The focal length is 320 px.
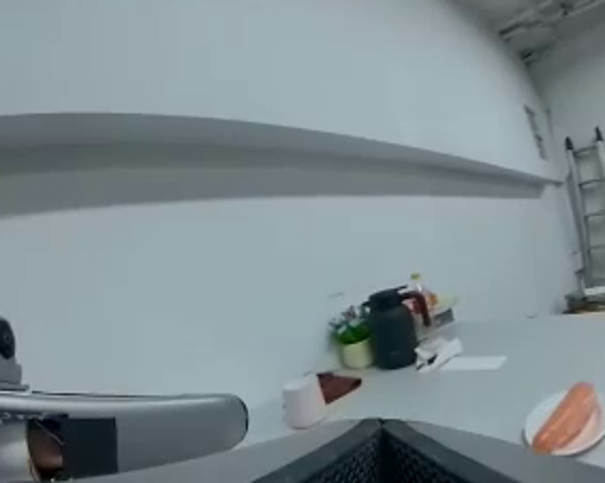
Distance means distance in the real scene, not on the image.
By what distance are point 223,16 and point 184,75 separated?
0.869 ft

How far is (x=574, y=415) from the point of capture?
28.6cm

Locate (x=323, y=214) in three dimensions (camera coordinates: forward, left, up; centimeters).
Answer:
(107.1, -6.8, 8.9)

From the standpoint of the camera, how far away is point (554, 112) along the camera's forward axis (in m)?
2.572

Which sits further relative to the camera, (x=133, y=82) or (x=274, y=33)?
(x=274, y=33)

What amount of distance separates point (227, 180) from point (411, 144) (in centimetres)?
69.3

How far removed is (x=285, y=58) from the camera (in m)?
0.935

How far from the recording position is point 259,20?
3.011 ft

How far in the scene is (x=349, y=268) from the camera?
1.077 m

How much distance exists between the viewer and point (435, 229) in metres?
1.369

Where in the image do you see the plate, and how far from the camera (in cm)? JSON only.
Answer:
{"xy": [597, 439], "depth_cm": 24.8}

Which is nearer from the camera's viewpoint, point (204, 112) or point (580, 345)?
point (580, 345)

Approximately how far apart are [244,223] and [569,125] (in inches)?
134.09

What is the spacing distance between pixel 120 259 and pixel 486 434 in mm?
821

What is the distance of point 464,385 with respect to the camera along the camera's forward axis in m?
0.570

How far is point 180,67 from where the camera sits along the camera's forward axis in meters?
0.760

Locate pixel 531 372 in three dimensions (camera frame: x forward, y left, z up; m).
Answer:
(0.511, -0.447, -0.270)
